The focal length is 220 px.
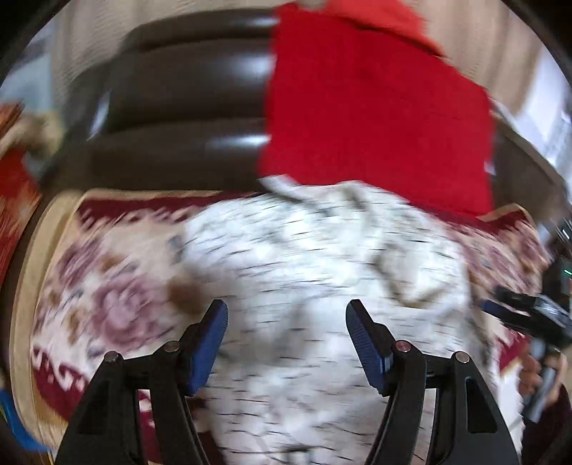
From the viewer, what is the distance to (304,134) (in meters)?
0.396

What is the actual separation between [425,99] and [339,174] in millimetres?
367

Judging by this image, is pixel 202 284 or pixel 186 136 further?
pixel 186 136

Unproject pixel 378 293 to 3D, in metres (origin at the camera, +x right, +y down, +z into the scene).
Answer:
(0.134, 0.068, 0.290)

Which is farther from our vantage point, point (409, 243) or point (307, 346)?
point (409, 243)

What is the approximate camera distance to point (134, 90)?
32.5 cm

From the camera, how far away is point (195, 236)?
272 millimetres

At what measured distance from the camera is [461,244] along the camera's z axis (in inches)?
16.42

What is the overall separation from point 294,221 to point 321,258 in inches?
2.59

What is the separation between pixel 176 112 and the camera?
1.229ft

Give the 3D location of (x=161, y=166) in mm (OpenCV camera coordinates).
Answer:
(-253, -163, 378)

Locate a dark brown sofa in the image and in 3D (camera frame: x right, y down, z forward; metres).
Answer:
[186, 118], at (-0.215, -0.279, 0.385)

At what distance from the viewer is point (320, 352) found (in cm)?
22.8

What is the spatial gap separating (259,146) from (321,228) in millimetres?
209

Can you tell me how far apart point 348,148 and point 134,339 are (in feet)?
1.629

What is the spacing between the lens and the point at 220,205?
29.0 cm

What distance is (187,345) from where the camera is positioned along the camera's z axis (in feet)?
0.239

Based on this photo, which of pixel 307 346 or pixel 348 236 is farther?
pixel 348 236
